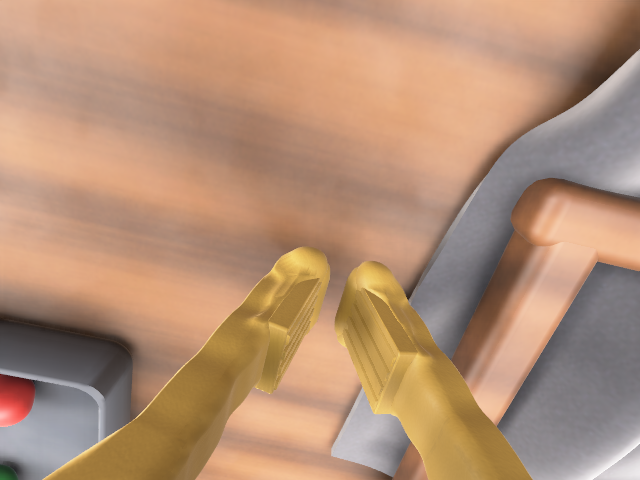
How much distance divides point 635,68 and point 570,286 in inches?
2.55

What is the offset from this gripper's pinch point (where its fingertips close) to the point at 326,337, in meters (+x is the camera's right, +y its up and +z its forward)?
(-0.001, -0.025, 0.036)

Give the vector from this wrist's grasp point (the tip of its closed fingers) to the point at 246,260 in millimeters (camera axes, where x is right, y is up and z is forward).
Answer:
(-33, 9, 21)

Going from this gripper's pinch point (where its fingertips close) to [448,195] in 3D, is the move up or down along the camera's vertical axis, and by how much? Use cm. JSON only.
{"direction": "up", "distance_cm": 3.3}

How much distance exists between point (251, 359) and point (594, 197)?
0.11 metres

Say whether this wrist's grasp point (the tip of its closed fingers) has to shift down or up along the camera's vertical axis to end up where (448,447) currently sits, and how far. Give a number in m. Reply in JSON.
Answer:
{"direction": "down", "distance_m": 0.026}

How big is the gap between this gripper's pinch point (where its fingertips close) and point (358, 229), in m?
0.03

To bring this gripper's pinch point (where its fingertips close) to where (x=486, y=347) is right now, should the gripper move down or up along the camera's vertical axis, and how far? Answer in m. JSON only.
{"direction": "down", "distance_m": 0.021}

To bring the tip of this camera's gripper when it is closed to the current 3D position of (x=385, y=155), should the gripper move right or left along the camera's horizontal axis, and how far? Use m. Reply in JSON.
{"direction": "right", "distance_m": 0.019}

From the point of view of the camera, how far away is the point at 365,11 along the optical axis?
0.12 meters

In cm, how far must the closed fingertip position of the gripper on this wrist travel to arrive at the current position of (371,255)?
2.7

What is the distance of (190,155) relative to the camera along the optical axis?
13.8 cm

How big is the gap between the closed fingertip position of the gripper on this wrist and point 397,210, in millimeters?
39

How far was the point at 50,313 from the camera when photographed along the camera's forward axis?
168mm

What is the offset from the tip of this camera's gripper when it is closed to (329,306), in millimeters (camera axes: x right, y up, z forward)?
(0, -11, 29)

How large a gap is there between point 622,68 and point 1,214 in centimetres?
21.7

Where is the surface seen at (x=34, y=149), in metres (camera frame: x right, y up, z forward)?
(-0.100, 0.032, 0.138)

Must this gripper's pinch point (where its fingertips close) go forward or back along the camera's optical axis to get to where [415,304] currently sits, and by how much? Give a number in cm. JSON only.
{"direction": "forward", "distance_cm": 2.0}

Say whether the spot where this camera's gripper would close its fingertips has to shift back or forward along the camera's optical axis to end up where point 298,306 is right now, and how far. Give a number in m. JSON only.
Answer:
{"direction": "back", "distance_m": 0.032}

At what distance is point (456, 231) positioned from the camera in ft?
0.47
